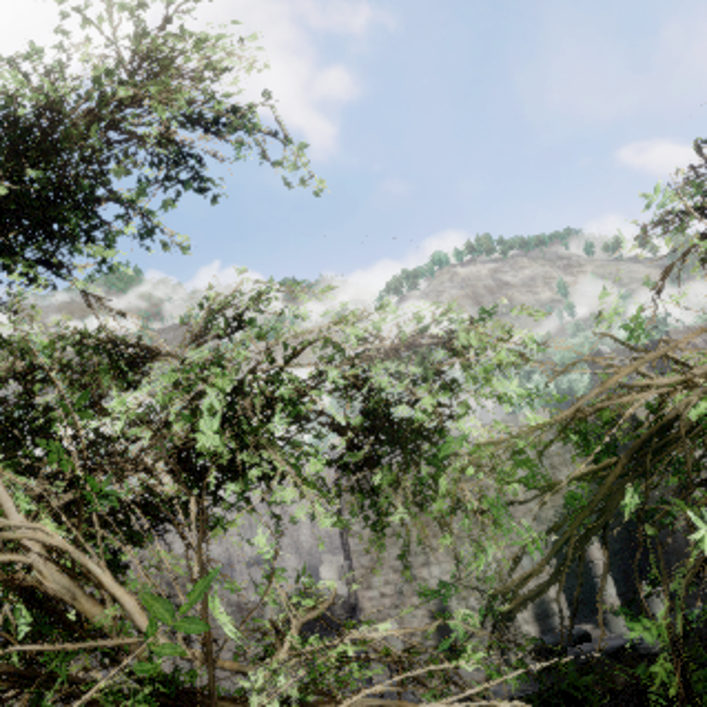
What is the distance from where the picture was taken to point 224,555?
74.1 m

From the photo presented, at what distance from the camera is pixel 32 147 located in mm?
4146

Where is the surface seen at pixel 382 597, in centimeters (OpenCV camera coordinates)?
(93, 811, 2589)

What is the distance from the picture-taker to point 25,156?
4.15m

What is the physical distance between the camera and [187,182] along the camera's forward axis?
6.13 metres

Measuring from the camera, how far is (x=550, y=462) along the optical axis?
1079 inches

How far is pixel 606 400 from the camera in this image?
1.95 meters

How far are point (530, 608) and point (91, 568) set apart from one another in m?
27.2

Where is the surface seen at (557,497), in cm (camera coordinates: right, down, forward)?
(741, 505, 2723)

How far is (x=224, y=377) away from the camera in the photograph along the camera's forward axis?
3.96 metres

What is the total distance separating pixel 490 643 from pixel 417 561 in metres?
25.1

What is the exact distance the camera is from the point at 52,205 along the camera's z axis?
4404 millimetres

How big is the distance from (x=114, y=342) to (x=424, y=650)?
21.3ft

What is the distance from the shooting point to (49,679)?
71.8 inches

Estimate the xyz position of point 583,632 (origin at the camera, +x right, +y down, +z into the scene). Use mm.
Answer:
(2294, 2721, 7670)
